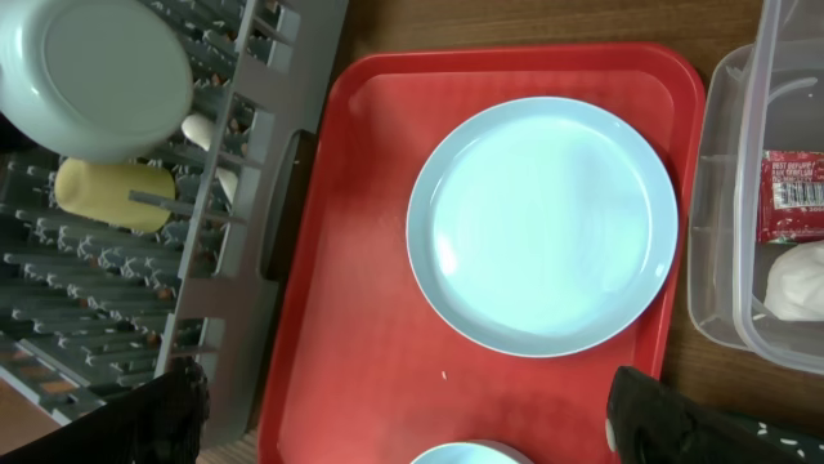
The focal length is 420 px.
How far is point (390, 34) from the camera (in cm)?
39.3
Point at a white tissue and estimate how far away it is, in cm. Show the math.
Position in the image: (801, 282)
Edges: (793, 246), (793, 321)
Span in pixels = 321 - 246 = 75 px
True span ≈ 4.0 cm
Depth = focal length · true span / span in pixels = 420 · 4.0 / 75 = 22.4 cm
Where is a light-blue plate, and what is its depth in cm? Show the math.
Position in the image: (541, 224)
Edges: (447, 321), (636, 132)
Span in pixels = √((636 - 447)² + (321 - 132)²) = 267 px
True span ≈ 18.5 cm
Depth = focal length · true span / span in pixels = 420 · 18.5 / 267 = 29.1 cm
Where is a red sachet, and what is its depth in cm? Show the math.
Position in the image: (797, 193)
Edges: (790, 151), (790, 240)
Span in pixels = 240 - 151 = 89 px
True span ≈ 5.2 cm
Depth = focal length · true span / span in pixels = 420 · 5.2 / 89 = 24.5 cm
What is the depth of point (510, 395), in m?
0.302
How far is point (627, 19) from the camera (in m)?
0.304
